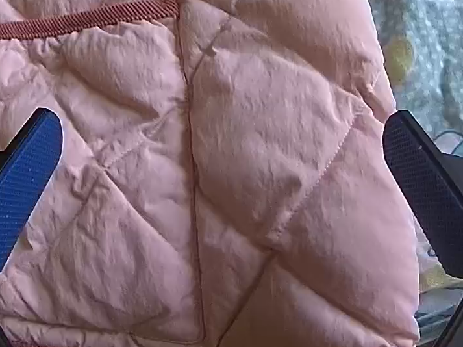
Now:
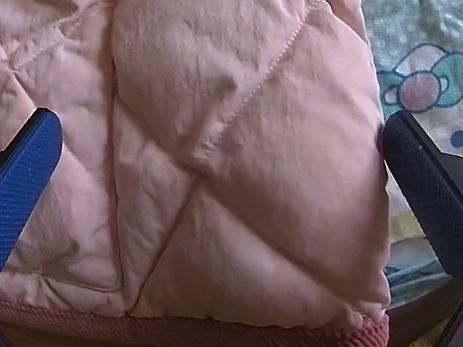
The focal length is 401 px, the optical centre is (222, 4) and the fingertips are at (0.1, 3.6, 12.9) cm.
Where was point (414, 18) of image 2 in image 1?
[438, 110]
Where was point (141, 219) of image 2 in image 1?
[224, 287]
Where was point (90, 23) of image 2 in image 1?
[170, 127]
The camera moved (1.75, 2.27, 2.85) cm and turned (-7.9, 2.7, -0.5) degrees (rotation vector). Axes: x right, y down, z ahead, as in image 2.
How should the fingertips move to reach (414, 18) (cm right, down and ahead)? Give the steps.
Same point in image 1: (438, 110)
Lens distortion: too large to triangulate
Depth by eye ≈ 15.2 cm
Right of the camera ≈ 7.9 cm
Down from the camera ≈ 0.6 cm
From the fingertips = (right, down, depth) − fingertips = (7.9, 0.6, 15.2) − (0.1, 3.6, 12.9) = (7.8, -3.0, 2.3) cm
Is that point where the fingertips would close? no
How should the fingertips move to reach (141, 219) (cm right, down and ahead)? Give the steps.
Same point in image 1: (224, 287)
Lens distortion: too large to triangulate
Depth by eye ≈ 10.4 cm
Right of the camera ≈ -2.4 cm
Down from the camera ≈ 6.4 cm
From the fingertips = (right, down, depth) − fingertips = (-2.4, 6.4, 10.4) − (0.1, 3.6, 12.9) = (-2.5, 2.8, -2.5) cm
Is that point where the fingertips would close? no
